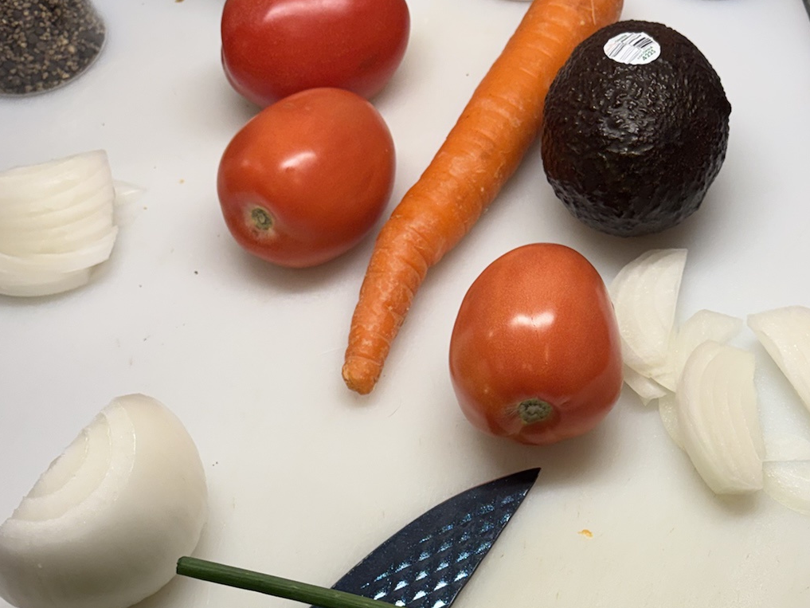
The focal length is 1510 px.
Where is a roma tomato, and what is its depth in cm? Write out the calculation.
Pixel: (537, 347)
Opposite edges: (530, 443), (543, 242)
Span in pixels = √((543 - 530)² + (443 - 242)²) = 201 px
Real span ≈ 6.6 cm
Distance from the camera = focal length · real span / span in pixels = 1510 · 6.6 / 201 = 49.6 cm
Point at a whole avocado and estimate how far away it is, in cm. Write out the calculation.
Pixel: (635, 128)
Opposite edges: (617, 236), (653, 22)
Span in pixels = √((653 - 617)² + (236 - 22)²) = 217 px
Real span ≈ 7.6 cm
Distance from the camera = focal length · real span / span in pixels = 1510 · 7.6 / 217 = 52.9 cm
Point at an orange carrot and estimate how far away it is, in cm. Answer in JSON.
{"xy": [479, 156], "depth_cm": 58.3}
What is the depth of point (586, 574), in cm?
51.4
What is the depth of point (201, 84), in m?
0.639
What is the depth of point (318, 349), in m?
0.565
